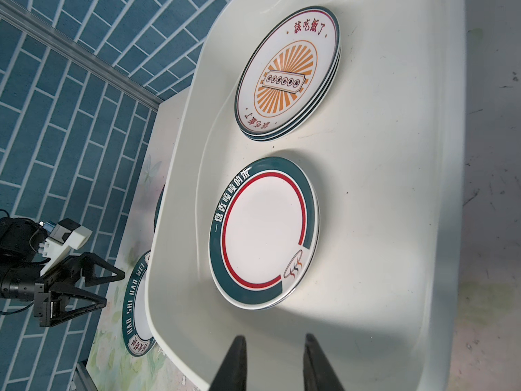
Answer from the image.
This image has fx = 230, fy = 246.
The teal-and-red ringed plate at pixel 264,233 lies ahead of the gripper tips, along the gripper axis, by 190 mm.
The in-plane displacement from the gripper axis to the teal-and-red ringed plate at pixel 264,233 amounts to 4 mm to the left and 65 mm down.
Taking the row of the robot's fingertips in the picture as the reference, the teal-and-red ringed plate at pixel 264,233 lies above it.
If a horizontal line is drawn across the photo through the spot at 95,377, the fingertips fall above it.
